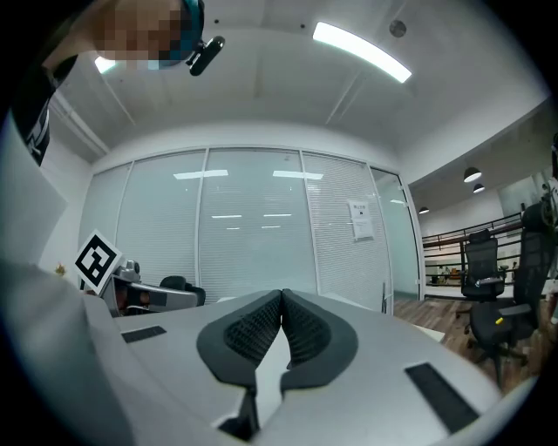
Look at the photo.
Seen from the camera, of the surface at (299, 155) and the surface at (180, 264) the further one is the surface at (299, 155).
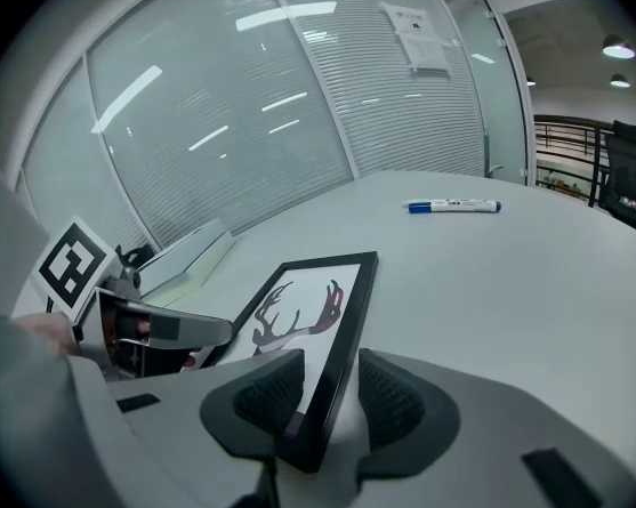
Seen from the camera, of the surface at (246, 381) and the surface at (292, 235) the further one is the surface at (292, 235).
